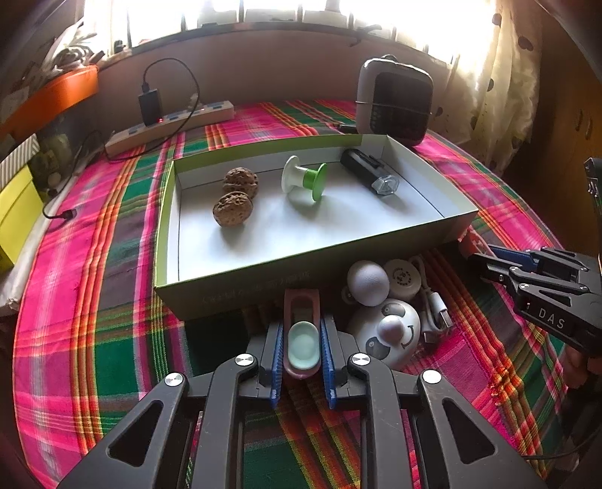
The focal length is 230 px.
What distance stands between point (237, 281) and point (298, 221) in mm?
86

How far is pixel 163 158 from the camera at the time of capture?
0.258m

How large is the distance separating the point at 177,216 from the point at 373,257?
0.154 m

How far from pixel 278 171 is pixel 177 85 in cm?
42.2

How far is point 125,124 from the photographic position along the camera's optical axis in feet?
1.209

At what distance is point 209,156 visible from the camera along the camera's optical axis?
19.0 cm

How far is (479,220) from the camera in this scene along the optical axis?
0.205 meters

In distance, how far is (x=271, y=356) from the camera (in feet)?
0.264

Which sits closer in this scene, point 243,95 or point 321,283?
point 321,283

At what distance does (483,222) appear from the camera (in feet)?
0.672

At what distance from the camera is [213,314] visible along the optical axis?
125mm

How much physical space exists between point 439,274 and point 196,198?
21.6 cm

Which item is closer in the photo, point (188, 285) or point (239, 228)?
point (188, 285)

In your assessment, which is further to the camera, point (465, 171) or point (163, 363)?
point (465, 171)

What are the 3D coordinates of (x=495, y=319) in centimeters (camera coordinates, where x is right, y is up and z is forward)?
(15.2, -5.0, 12.8)

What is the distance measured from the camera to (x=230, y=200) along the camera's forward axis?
0.507ft

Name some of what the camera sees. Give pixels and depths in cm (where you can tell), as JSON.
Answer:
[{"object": "shallow green-and-white box", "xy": [263, 290], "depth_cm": 12.2}, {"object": "clear cap", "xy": [385, 184]}, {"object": "mint-green insert", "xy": [302, 344], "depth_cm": 9.8}, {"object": "green-and-white spool", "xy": [305, 181], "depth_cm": 17.8}, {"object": "cream disc", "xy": [403, 278], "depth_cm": 12.8}, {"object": "USB cable", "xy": [437, 309]}]

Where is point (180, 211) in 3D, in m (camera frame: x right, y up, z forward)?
(-0.105, 0.039, 0.181)
